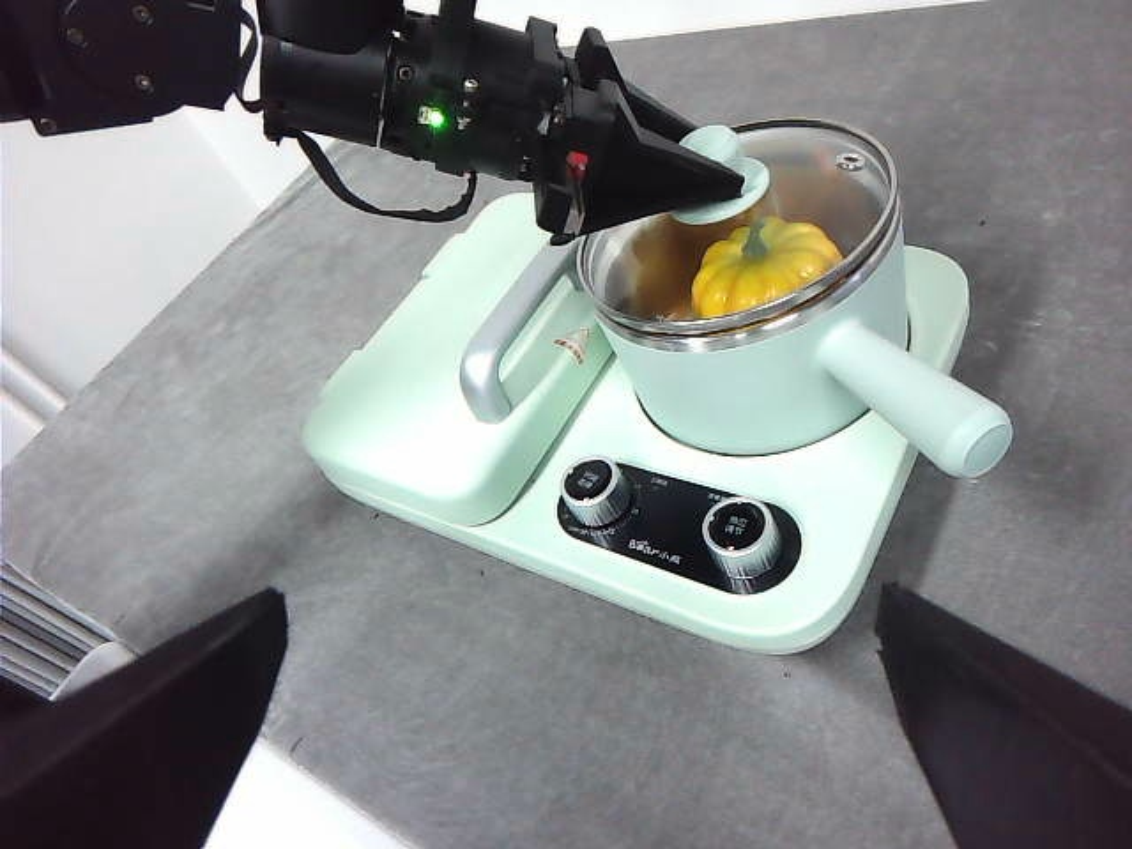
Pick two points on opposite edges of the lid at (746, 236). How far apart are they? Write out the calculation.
Actual size ≈ 15.3 cm
Edge pixels: (620, 327), (876, 143)
Size in the image = sqrt((876 - 620)^2 + (327 - 143)^2) = 315 px
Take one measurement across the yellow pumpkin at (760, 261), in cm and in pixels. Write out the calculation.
Actual size ≈ 7.4 cm
Edge pixels: (692, 291), (825, 234)
Size in the image = sqrt((825 - 692)^2 + (291 - 234)^2) = 145 px
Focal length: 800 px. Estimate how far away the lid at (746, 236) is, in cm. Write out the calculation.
Distance = focal length * actual size / size in the image = 800 * 15.3 / 315 = 38.9 cm
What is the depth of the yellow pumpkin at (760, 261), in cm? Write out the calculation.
Distance = focal length * actual size / size in the image = 800 * 7.4 / 145 = 40.8 cm
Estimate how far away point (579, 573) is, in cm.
40.1
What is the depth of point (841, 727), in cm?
36.3
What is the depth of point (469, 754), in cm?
42.1
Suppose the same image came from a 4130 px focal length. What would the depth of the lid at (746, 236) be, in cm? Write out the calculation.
Distance = focal length * actual size / size in the image = 4130 * 15.3 / 315 = 200.6 cm
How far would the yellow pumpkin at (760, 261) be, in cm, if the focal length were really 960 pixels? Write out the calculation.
Distance = focal length * actual size / size in the image = 960 * 7.4 / 145 = 49.0 cm
